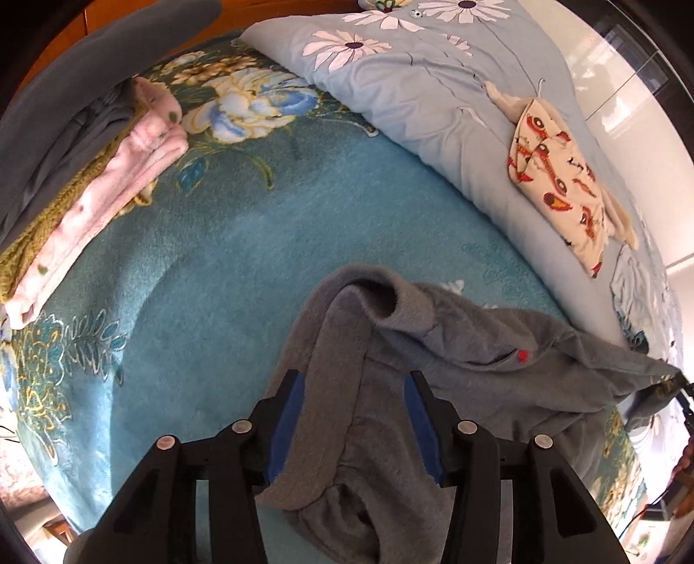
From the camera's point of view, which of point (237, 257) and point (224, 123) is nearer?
point (237, 257)

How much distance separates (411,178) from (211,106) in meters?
0.302

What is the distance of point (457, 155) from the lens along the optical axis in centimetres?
25.8

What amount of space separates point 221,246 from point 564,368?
0.405 m

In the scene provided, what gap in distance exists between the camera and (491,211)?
0.905ft

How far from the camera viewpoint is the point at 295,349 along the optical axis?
201mm

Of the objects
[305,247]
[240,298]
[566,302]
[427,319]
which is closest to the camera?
[427,319]

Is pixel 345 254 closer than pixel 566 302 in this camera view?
Yes

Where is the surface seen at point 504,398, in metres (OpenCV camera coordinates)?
(0.147, 0.089, 0.214)

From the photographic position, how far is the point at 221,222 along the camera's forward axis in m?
0.225

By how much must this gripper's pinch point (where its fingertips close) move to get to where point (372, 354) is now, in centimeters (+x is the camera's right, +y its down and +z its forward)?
(1.8, 0.5, 8.1)

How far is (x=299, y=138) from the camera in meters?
0.270

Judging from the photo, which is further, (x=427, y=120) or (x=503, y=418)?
(x=427, y=120)

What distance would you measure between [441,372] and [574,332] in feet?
0.649

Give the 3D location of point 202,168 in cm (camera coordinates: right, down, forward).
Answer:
(-16.7, -15.4, 23.6)

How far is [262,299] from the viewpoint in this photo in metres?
0.216

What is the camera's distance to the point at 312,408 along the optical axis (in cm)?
18.9

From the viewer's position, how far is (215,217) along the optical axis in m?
0.225

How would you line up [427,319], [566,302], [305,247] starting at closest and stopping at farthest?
[427,319] < [305,247] < [566,302]

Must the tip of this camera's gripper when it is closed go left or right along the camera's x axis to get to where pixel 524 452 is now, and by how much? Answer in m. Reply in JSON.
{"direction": "right", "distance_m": 0.056}

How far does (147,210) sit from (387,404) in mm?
307

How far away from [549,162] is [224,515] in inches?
18.59

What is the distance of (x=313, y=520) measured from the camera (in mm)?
162

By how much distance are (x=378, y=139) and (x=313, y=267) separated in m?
0.202

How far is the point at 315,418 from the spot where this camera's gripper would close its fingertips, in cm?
8.2

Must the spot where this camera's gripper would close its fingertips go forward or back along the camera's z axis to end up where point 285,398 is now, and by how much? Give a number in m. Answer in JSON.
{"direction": "back", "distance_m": 0.040}

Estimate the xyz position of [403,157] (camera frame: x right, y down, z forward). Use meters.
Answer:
(0.066, -0.187, 0.294)
